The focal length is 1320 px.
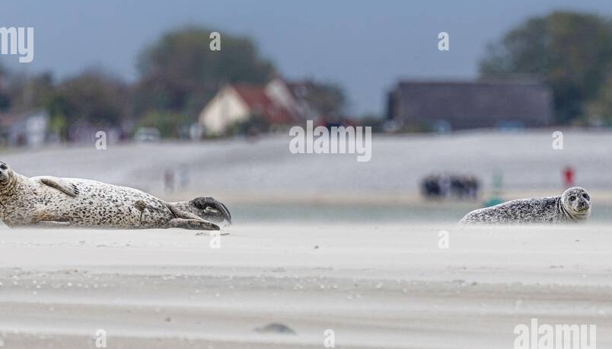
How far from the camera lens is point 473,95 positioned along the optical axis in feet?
235

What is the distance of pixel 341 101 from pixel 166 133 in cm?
1528

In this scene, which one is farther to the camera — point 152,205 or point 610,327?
point 152,205

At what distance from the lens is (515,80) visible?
2930 inches

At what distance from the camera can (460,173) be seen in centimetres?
4379

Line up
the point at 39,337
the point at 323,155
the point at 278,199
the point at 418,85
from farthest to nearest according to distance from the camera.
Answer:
1. the point at 418,85
2. the point at 323,155
3. the point at 278,199
4. the point at 39,337

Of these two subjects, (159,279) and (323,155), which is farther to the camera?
(323,155)

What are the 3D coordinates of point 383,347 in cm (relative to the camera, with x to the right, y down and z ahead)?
(47, 104, 796)

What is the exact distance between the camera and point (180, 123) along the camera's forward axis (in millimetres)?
68762

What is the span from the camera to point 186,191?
42672mm

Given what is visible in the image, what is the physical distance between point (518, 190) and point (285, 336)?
33.1 meters

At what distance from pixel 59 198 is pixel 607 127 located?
1996 inches

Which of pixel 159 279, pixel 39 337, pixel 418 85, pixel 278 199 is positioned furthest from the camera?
pixel 418 85

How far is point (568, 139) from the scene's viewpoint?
49048 millimetres

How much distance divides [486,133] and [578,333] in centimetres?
4533

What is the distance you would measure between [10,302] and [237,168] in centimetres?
3806

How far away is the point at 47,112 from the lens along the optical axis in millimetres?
74852

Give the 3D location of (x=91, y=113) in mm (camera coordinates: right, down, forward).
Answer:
(-12114, -3465, 74805)

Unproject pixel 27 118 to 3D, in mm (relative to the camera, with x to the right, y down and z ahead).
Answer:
(-16217, -3262, 77194)

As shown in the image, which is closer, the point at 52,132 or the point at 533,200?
the point at 533,200

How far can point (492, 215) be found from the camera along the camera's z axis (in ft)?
47.5

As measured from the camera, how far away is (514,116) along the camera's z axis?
72.0 metres

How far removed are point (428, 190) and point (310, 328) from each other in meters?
30.3
